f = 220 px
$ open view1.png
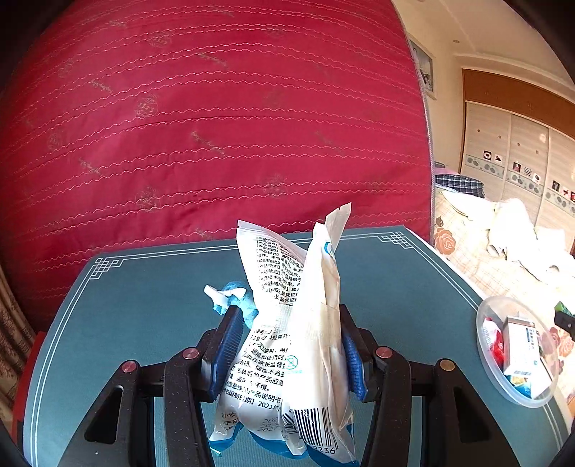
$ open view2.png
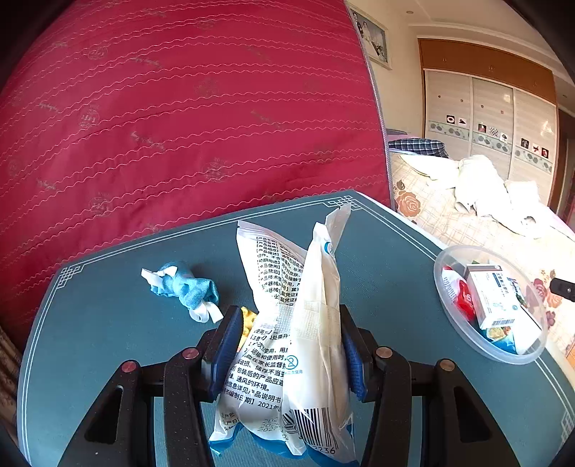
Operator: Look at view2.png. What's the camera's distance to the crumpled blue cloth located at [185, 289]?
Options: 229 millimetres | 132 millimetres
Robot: 229 millimetres
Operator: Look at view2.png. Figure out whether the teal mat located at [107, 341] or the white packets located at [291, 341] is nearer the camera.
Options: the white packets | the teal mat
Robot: the white packets
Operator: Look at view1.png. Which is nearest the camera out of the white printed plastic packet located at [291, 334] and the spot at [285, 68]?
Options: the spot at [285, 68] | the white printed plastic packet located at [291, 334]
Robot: the white printed plastic packet located at [291, 334]
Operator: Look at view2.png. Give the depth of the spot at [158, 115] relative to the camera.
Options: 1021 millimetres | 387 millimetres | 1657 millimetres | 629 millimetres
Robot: 387 millimetres
